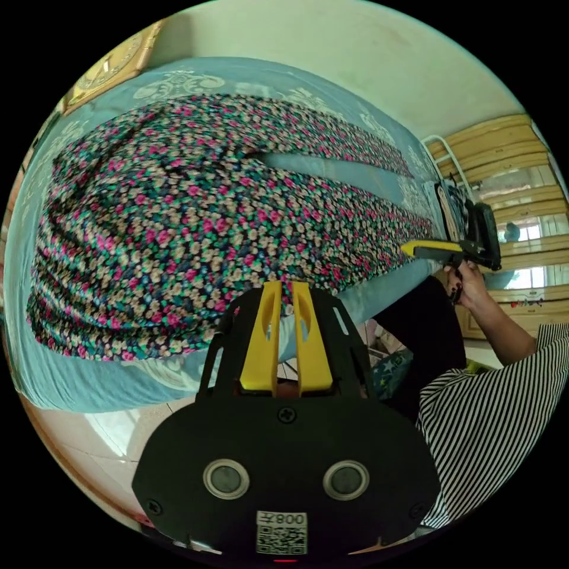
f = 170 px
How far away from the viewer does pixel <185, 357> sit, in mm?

About 197 mm.

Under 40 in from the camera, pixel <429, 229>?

Yes.

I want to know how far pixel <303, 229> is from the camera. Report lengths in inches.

About 11 in.

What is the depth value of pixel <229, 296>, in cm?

About 23 cm.

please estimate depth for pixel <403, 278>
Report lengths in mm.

About 409 mm.

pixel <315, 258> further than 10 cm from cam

Yes.

